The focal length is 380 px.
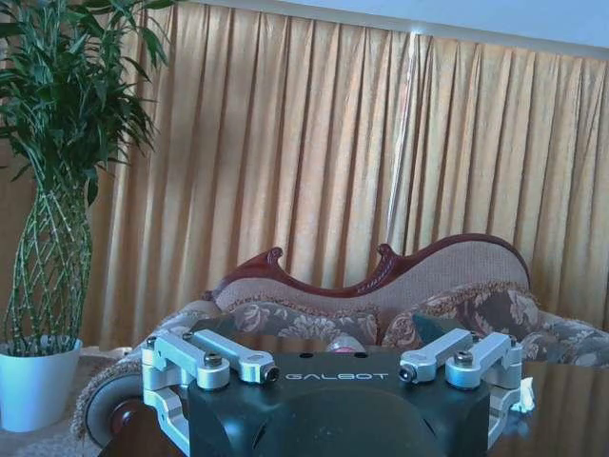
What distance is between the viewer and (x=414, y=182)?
249.6cm

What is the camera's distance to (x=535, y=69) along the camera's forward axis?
2526 mm

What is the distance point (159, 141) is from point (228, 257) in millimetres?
863

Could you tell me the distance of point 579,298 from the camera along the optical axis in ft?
8.466

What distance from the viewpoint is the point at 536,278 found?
2.550 m

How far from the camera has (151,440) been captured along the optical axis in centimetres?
37.7

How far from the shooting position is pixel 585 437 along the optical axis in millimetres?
475

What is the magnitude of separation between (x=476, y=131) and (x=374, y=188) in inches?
32.32

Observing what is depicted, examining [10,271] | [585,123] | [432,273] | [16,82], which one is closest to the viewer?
[16,82]

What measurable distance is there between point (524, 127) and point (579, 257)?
3.227 ft

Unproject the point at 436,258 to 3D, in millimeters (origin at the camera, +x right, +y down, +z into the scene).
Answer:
(677, 131, 1953)

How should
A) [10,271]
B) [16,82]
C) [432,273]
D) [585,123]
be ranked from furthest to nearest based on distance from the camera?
1. [585,123]
2. [10,271]
3. [432,273]
4. [16,82]

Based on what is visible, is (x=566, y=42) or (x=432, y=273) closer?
(x=432, y=273)

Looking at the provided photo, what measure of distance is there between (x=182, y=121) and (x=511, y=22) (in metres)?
2.066

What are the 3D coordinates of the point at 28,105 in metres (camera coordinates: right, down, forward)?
(-1.163, -0.535, 1.552)

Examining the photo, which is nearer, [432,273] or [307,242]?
[432,273]

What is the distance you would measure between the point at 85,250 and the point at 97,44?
1.036 metres

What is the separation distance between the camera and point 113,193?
2.367m

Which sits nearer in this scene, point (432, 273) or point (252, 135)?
point (432, 273)

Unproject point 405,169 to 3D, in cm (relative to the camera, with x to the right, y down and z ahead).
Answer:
(65.4, -41.7, 246.6)

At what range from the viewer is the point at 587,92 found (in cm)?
256.0

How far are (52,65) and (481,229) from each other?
2.533 metres

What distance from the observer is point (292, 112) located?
7.960 feet
